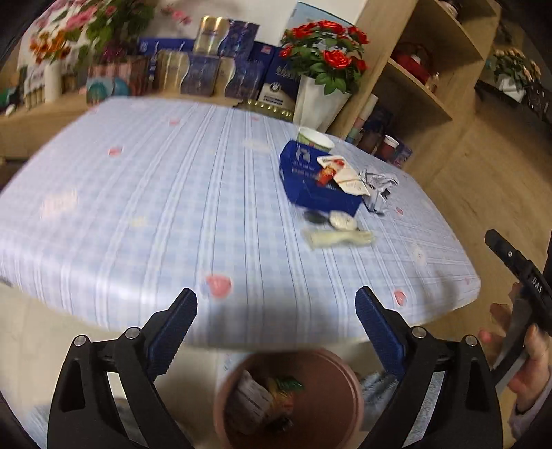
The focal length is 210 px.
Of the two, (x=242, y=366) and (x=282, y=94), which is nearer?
(x=242, y=366)

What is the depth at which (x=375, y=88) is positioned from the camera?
2.535ft

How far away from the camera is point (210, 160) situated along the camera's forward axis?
32.4 centimetres

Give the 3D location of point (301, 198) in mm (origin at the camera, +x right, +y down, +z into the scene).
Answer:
(39, -45, 307)

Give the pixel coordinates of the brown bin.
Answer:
(311, 353)

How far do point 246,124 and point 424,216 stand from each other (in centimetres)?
56.6

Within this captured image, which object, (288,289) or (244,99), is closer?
(288,289)

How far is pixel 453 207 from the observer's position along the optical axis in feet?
2.159

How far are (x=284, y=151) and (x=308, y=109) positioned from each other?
1.144ft

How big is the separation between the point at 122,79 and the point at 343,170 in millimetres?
699

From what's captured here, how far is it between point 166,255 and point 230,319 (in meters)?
0.090

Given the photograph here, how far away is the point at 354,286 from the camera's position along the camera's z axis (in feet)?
0.823

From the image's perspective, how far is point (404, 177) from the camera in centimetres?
69.2

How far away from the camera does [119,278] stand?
15.7 cm

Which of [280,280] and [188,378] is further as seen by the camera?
[188,378]

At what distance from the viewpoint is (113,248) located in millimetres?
173

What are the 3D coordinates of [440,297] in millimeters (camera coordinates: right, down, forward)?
(321, 131, 303)

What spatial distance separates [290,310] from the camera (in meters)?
0.204
